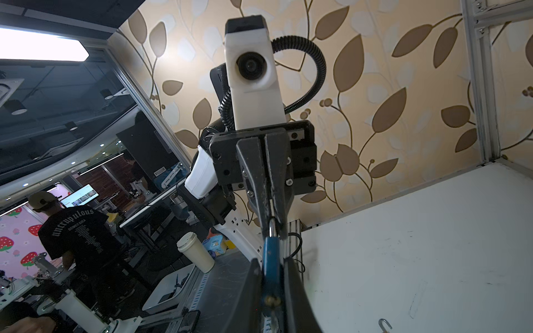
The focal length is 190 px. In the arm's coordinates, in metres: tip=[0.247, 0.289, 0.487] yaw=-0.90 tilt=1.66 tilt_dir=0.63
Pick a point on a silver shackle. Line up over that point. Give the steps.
Silver shackle: at (272, 227)
Spot straight below the gripper: (271, 268)
Error right in the image ≈ 0.003 m
Error up in the image ≈ 0.022 m
Image right, in the arm's axes = (cos(yaw), sin(yaw)) = (cos(-0.90), sin(-0.90)) = (0.622, -0.783)
Image up, in the arm's axes = (-sin(yaw), cos(yaw)) = (0.783, 0.622)
Move = error right × image right + error up × image up = 0.003 × (0.622, -0.783) + 0.022 × (0.783, 0.622) = (0.019, 0.011) m
Goal = tip + move = (0.247, 0.289) + (0.019, 0.011) = (0.266, 0.300) m
Length of the move = √(0.019² + 0.011²) = 0.022 m
Lined up before moving (within 0.02 m)? 0.022 ≥ 0.02, so no
